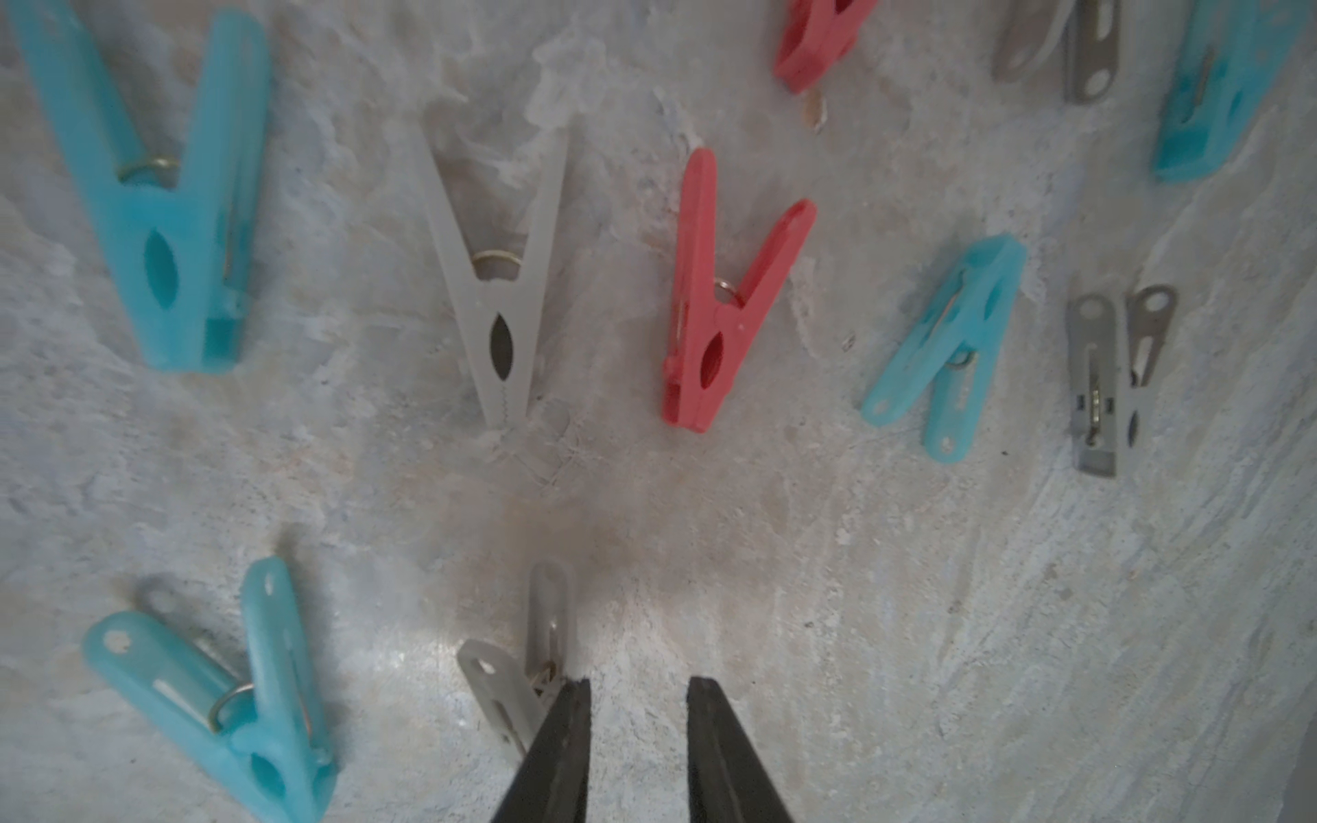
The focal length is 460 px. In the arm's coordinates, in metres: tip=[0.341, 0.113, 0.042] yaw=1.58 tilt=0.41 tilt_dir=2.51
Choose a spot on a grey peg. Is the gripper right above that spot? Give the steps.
Grey peg: at (499, 684)
Where the gripper would land: (614, 625)
Gap right in the image ~ -0.030 m
Gap up in the image ~ -0.009 m
Image right, in the arm's axes = (cos(yaw), sin(yaw)) = (cos(1.58), sin(1.58)) = (-0.009, 1.000)
Image up, in the arm's axes = (-sin(yaw), cos(yaw)) = (-1.000, -0.009)
Move = gap right * image right + gap up * image up = -0.030 * (-0.009, 1.000) + (-0.009) * (-1.000, -0.009) = (0.009, -0.030) m
New position = tip + move = (0.341, 0.113) + (0.009, -0.030) = (0.350, 0.083) m
Distance to move = sqrt(0.009**2 + (-0.030)**2) = 0.031 m
Lined up (within 0.02 m)? 0.031 >= 0.02, so no
